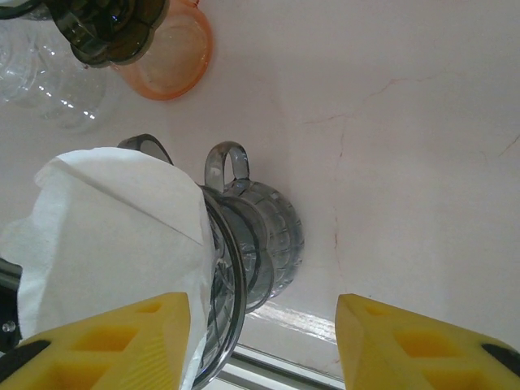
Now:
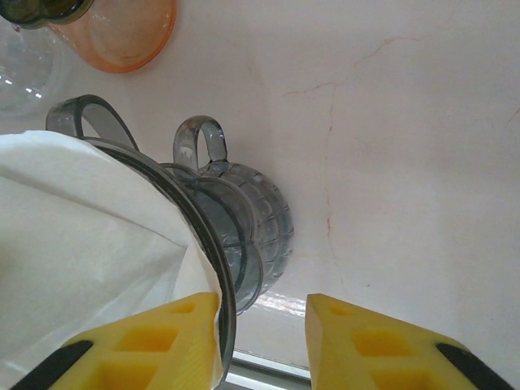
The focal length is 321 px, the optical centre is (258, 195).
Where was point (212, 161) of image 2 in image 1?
[236, 179]
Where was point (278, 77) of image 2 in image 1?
[296, 108]
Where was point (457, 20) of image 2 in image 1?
[455, 65]
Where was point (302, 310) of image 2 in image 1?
[313, 315]
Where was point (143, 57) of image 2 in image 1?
[181, 87]
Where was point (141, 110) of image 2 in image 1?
[177, 131]
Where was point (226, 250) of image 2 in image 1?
[244, 256]
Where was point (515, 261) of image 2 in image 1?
[505, 281]
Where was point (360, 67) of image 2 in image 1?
[369, 102]
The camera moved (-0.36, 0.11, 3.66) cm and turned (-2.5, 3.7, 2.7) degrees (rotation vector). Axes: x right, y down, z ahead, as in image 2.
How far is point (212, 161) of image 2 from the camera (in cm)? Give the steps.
In image 1: (236, 179)
Lens distortion: small
Without the rotation = (236, 179) rotated by (2.5, -3.7, -2.7) degrees = (214, 166)
Parallax in y = 166 − 161 = 5 px, too small to triangulate
Depth by eye ≈ 24.7 cm
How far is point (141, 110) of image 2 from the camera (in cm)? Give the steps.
In image 1: (177, 131)
Lens distortion: small
Without the rotation = (177, 131) rotated by (2.5, -3.7, -2.7) degrees = (150, 119)
Parallax in x = 150 − 141 = 9 px, too small to triangulate
Depth by eye ≈ 28.4 cm
